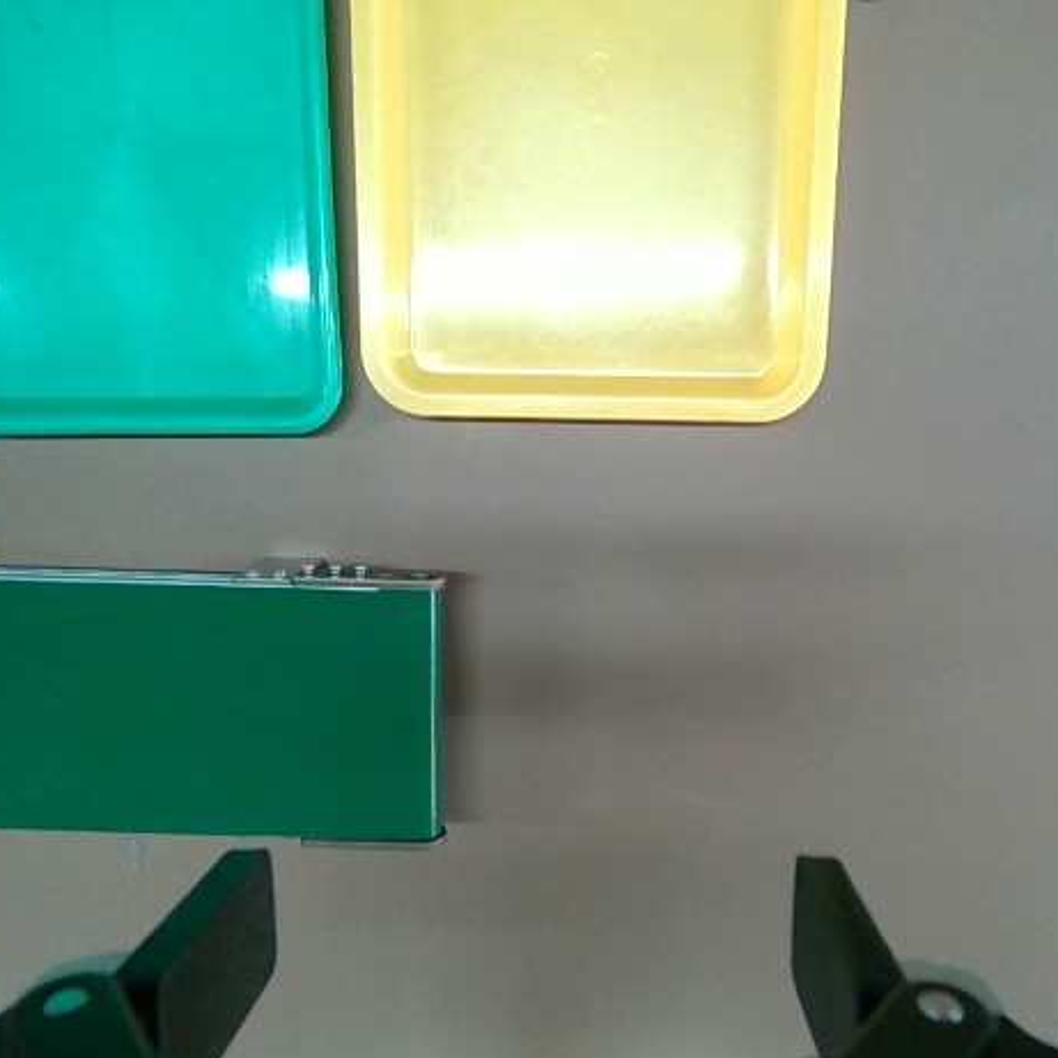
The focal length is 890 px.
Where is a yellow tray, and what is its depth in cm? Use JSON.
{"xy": [597, 177], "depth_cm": 51.3}
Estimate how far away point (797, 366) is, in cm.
51.4
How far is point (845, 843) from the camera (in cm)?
58.8
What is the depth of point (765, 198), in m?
0.52
